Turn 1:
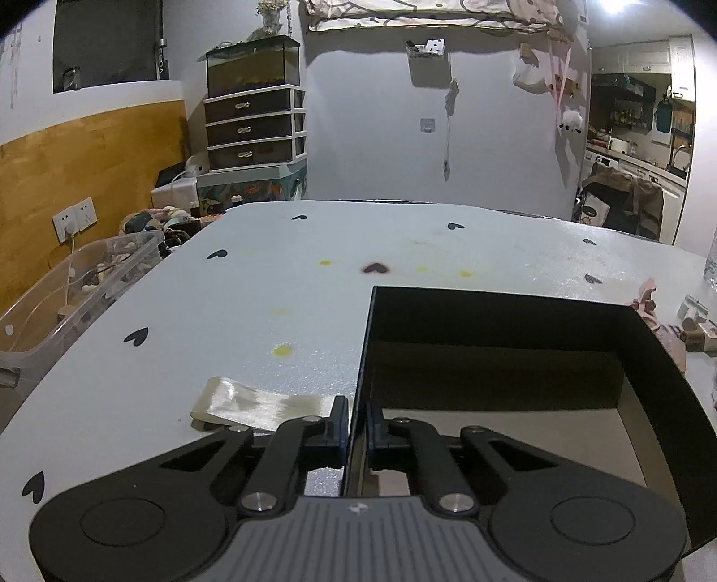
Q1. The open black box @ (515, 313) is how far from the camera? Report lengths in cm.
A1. 20.0

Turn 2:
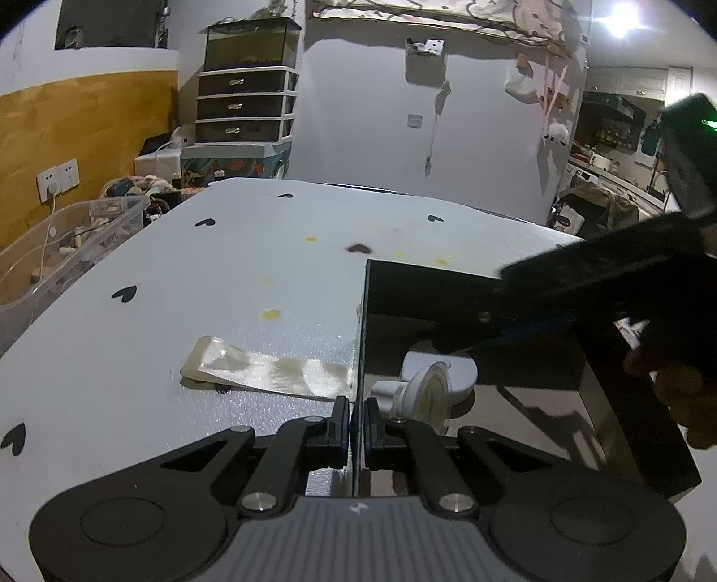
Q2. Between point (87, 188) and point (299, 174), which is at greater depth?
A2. point (299, 174)

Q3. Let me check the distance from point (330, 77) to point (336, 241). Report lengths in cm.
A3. 104.1

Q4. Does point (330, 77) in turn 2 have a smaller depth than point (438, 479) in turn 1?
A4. No

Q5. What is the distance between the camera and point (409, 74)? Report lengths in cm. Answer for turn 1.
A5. 95.5

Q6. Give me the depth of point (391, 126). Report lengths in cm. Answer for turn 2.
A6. 111.1

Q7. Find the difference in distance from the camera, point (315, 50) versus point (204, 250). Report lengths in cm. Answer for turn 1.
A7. 49.4

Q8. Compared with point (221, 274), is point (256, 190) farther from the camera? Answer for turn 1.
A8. Yes

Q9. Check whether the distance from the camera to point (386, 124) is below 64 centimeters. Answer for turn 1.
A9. No

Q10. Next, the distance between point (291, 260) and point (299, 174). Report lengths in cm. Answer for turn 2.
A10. 106.1

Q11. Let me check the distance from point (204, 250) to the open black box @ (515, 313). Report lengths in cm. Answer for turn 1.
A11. 40.9

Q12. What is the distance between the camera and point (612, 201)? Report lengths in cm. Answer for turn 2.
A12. 104.0

